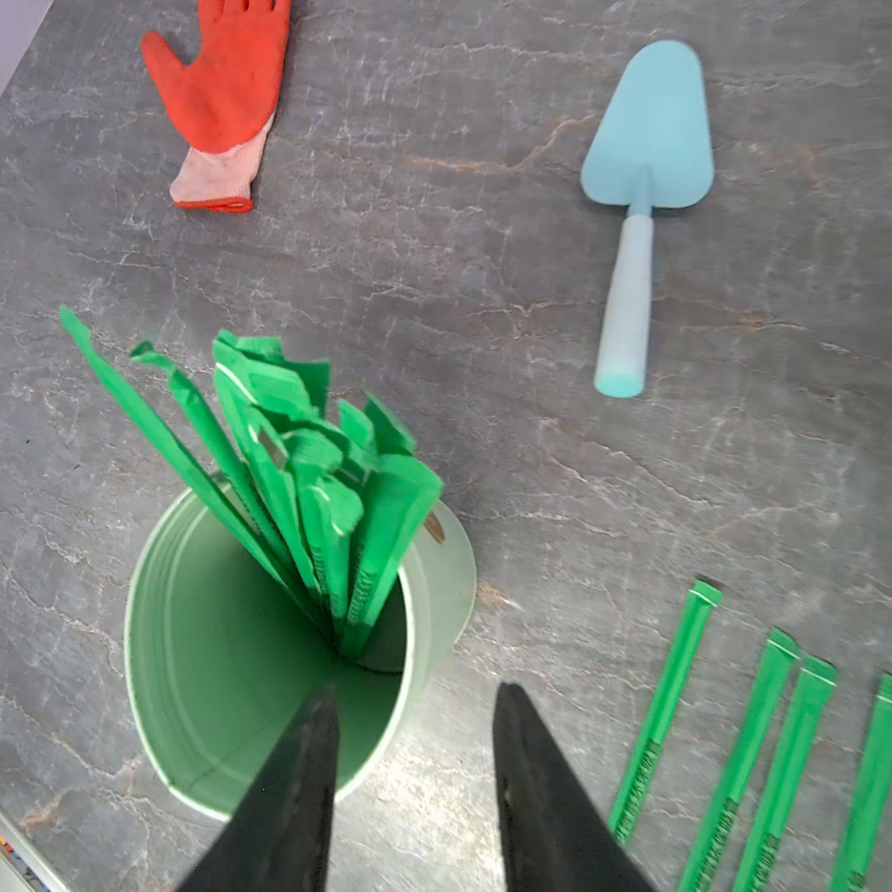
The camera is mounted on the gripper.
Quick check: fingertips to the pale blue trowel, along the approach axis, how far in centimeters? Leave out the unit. 27.5
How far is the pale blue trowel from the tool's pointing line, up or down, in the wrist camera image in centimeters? 8.6 up
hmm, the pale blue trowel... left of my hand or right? right
